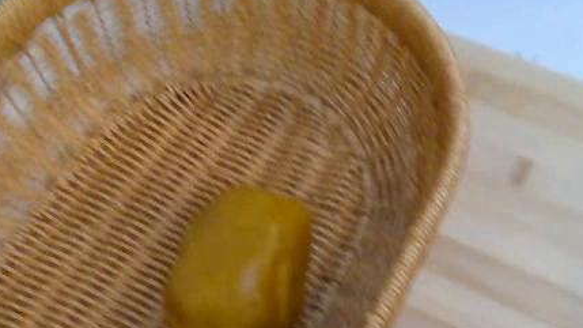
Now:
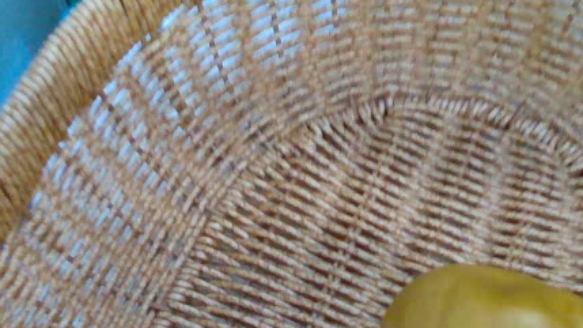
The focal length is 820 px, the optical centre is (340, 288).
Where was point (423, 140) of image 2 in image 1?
[239, 102]
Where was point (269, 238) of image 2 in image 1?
[129, 151]
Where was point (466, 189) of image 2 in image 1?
[260, 132]
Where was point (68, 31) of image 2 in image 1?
[5, 4]
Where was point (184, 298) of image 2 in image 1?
[66, 182]
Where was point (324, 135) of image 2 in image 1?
[176, 95]
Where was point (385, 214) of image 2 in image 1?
[206, 143]
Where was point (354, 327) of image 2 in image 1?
[171, 206]
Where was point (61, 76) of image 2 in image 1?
out of view
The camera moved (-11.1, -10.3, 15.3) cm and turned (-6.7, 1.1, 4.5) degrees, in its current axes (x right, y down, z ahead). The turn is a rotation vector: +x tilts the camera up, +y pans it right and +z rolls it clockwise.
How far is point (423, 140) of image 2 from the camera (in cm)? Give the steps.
Same point in image 1: (239, 102)
Lens distortion: small
With the camera's turn undone = (239, 102) rotated by (6.7, -1.1, -4.5) degrees = (201, 7)
Parallax in x = 201 - 423 = -222 px
Pixels from centre = 201 - 340 = -139 px
Depth = (focal length * move right - pixels from centre * move ahead) / parallax = (820 * (-11.1) - (-139) * 15.3) / (-222) = (-9102 - (-2126.7)) / (-222) = -6975.3 / (-222) = 31.4 cm
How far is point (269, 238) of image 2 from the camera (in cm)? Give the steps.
Same point in image 1: (129, 151)
Lens distortion: small
With the camera's turn undone = (129, 151) rotated by (6.7, -1.1, -4.5) degrees = (92, 67)
Parallax in x = 92 - 269 = -177 px
Pixels from centre = 92 - 340 = -248 px
Depth = (focal length * move right - pixels from centre * move ahead) / parallax = (820 * (-11.1) - (-248) * 15.3) / (-177) = (-9102 - (-3794.4)) / (-177) = -5307.6 / (-177) = 30.0 cm
